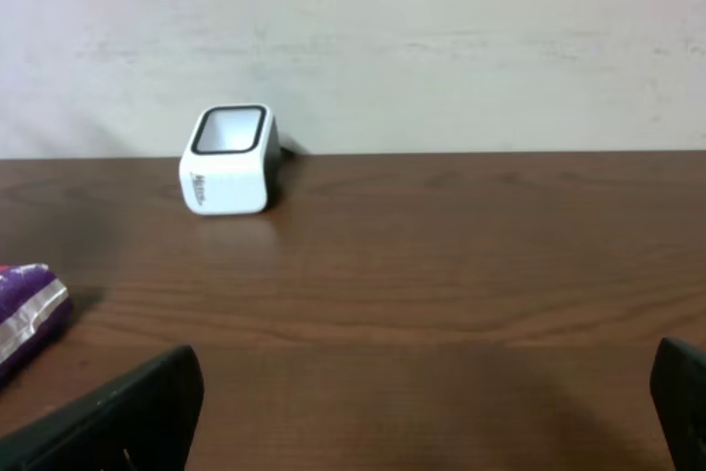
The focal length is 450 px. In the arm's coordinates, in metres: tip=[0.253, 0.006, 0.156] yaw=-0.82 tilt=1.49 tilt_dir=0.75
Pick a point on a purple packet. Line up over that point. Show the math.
Purple packet: pixel (28, 305)
Going straight down, the gripper lands: below the picture
Error right in the picture ≈ -0.279 m
Error up in the picture ≈ 0.171 m
Picture right, in the arm's axes = (cos(yaw), sin(yaw)) = (cos(-0.82), sin(-0.82)) = (0.682, -0.731)
Picture up, in the arm's axes = (-sin(yaw), cos(yaw)) = (0.731, 0.682)
Move = error right × picture right + error up × picture up = -0.279 × (0.682, -0.731) + 0.171 × (0.731, 0.682) = (-0.065, 0.321) m
New position = tip + move = (0.253, 0.006) + (-0.065, 0.321) = (0.188, 0.327) m
Length of the move = √((-0.065)² + 0.321²) = 0.328 m
Lined up to begin with (within 0.02 m)? 0.328 ≥ 0.02, so no
